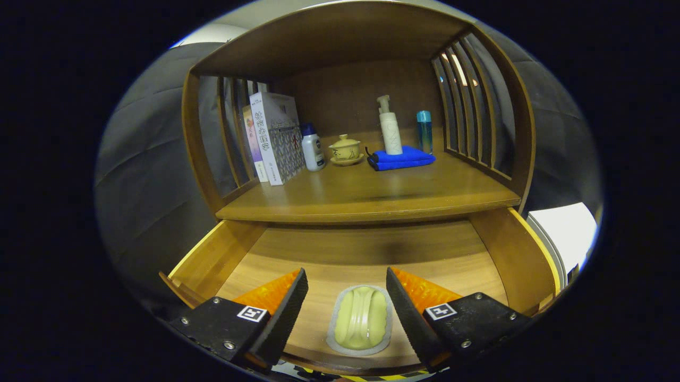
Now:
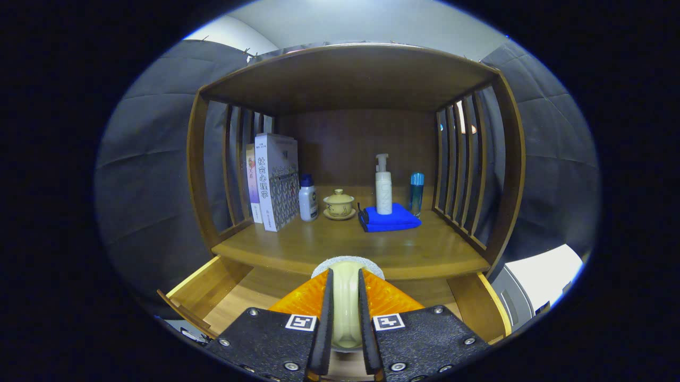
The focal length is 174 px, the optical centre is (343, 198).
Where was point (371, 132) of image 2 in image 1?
[368, 81]
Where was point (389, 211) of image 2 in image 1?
[399, 151]
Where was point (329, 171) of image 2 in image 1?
[331, 123]
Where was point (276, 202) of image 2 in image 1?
[279, 153]
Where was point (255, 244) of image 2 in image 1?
[260, 199]
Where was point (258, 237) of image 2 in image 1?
[265, 194]
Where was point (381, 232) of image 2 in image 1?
[394, 170]
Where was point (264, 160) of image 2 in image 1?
[261, 113]
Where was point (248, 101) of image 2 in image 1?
[239, 71]
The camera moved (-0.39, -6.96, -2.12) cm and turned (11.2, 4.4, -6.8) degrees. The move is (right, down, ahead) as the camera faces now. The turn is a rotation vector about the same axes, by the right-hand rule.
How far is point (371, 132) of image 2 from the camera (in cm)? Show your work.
Same point in image 1: (368, 81)
Lens distortion: too large to triangulate
Estimated depth ≈ 48.9 cm
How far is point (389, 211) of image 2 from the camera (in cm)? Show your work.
Same point in image 1: (399, 151)
Lens distortion: too large to triangulate
Estimated depth ≈ 44.7 cm
